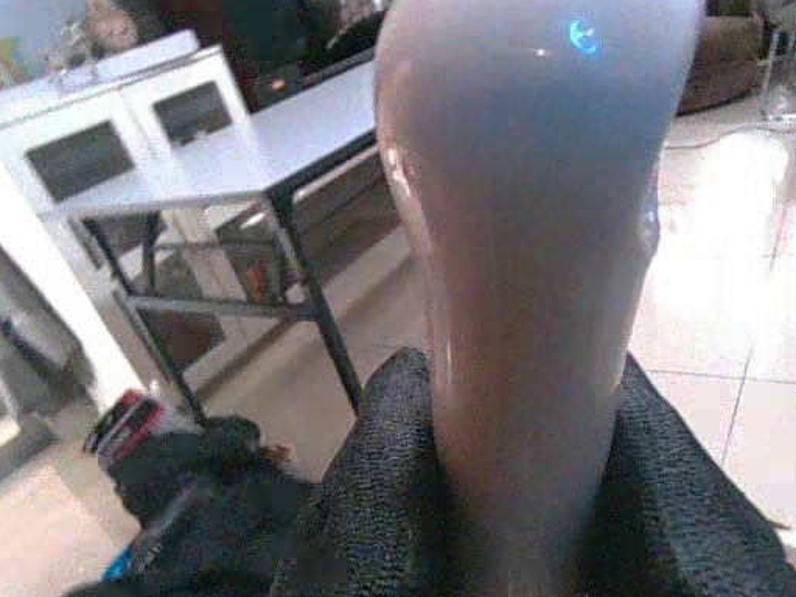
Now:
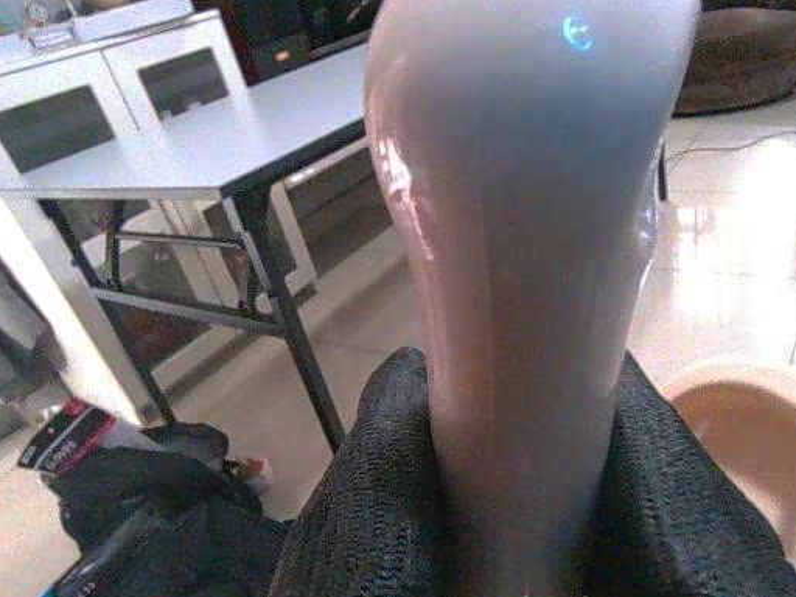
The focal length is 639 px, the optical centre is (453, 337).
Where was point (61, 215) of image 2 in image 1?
[101, 232]
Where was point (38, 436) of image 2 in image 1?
[98, 426]
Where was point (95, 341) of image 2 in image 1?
[125, 352]
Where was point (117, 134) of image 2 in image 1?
[136, 163]
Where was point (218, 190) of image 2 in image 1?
[260, 194]
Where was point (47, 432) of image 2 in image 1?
[106, 423]
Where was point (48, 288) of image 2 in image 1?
[81, 306]
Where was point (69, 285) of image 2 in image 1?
[102, 300]
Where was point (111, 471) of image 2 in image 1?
[165, 453]
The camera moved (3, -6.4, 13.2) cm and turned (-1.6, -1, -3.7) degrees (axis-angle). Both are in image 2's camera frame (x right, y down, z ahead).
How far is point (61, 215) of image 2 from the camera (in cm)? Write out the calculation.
Match in image 1: (101, 232)
Lens distortion: small
Corrected for the turn = (101, 232) rotated by (1.6, 1, 3.7) degrees = (122, 193)
Disparity in x = 122 - 61 = 61 px
Pixels from centre = 122 - 453 = -331 px
Depth = (focal length × move right - pixels from centre × move ahead) / disparity = (639 × 3 - (-331) × 13.2) / 61 = (1917 - (-4369.2)) / 61 = 6286.2 / 61 = 103.1 cm
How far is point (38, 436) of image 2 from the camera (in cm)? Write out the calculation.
Match in image 1: (98, 426)
Lens distortion: small
Corrected for the turn = (98, 426) rotated by (1.6, 1, 3.7) degrees = (109, 385)
Disparity in x = 109 - 38 = 71 px
Pixels from centre = 109 - 453 = -344 px
Depth = (focal length × move right - pixels from centre × move ahead) / disparity = (639 × 3 - (-344) × 13.2) / 71 = (1917 - (-4540.8)) / 71 = 6457.8 / 71 = 91.0 cm
